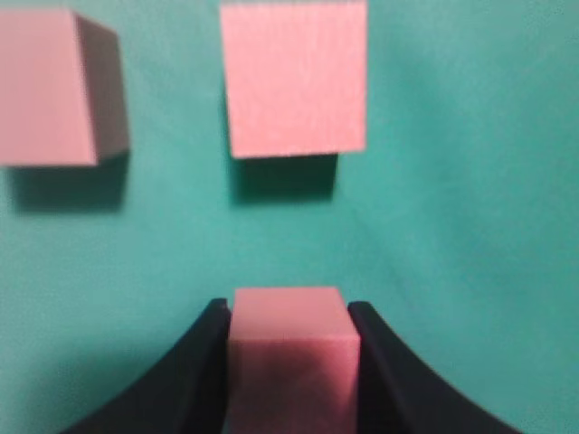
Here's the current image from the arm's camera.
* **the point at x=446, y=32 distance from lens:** 12.2 cm
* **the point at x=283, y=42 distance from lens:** 9.1 cm
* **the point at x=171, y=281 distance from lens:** 13.6 cm
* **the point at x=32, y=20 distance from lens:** 8.7 cm
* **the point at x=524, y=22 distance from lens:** 12.3 cm
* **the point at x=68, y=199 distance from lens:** 12.7 cm
